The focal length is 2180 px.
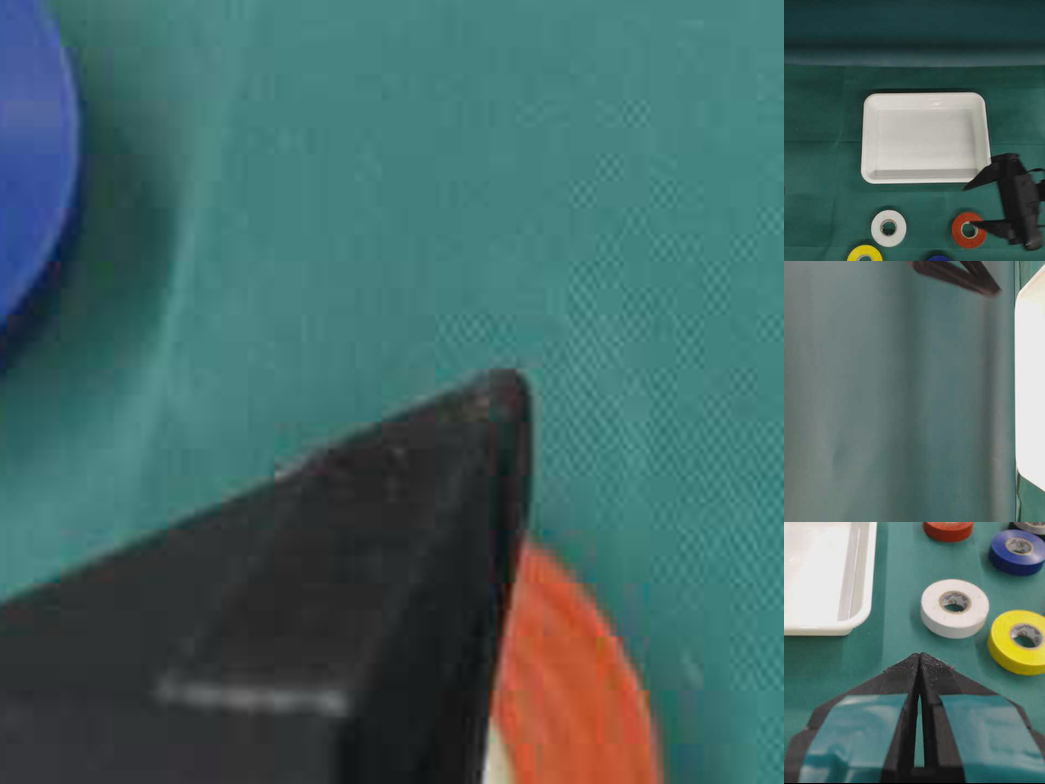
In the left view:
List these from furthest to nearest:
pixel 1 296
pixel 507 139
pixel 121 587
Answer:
1. pixel 507 139
2. pixel 1 296
3. pixel 121 587

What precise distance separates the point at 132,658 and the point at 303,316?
0.693ft

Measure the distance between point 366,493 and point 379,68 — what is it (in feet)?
0.661

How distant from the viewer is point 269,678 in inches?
3.64

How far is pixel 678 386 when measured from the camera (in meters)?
0.305

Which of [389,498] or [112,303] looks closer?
[389,498]

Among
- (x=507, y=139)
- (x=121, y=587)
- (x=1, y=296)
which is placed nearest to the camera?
(x=121, y=587)

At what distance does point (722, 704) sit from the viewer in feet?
0.956

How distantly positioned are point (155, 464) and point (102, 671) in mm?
205

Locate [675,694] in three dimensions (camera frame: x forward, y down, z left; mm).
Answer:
(292, 41, -38)

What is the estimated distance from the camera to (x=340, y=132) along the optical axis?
314 millimetres

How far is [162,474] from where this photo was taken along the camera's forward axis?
296mm

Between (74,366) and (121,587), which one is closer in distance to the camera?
(121,587)

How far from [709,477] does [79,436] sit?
8.6 centimetres

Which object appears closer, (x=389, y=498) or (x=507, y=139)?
(x=389, y=498)

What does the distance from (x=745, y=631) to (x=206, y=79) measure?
11.0 cm

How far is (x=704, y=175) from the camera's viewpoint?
1.036 feet

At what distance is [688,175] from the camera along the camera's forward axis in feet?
1.035

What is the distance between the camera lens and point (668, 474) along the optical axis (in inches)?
11.85

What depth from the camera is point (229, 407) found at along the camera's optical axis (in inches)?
11.80

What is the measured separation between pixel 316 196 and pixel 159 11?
0.037 meters

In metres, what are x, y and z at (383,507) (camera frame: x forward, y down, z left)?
(0.120, 0.006, 0.000)

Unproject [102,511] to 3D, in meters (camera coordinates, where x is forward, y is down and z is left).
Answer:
(0.294, 0.016, 0.039)
